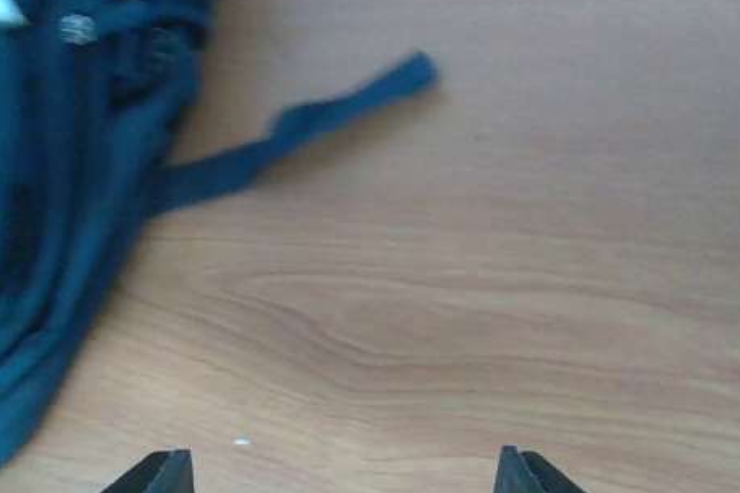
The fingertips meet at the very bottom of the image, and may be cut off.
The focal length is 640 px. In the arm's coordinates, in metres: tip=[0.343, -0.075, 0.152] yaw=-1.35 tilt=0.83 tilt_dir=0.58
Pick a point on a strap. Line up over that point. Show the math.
Strap: pixel (207, 179)
Going straight down, the gripper lands at: (492, 477)
Gap right in the image ≈ -0.126 m
Gap up in the image ≈ 0.134 m
Image right, in the arm's axes = (cos(yaw), sin(yaw)) = (cos(-1.35), sin(-1.35)) = (0.219, -0.976)
Image up, in the arm's axes = (-sin(yaw), cos(yaw)) = (0.976, 0.219)
Move = gap right × image right + gap up × image up = -0.126 × (0.219, -0.976) + 0.134 × (0.976, 0.219) = (0.103, 0.152) m
Target = tip + move = (0.343, -0.075) + (0.103, 0.152) = (0.446, 0.077) m
Length of the move = √(0.103² + 0.152²) = 0.184 m
Already lined up (within 0.02 m)? 0.184 ≥ 0.02, so no
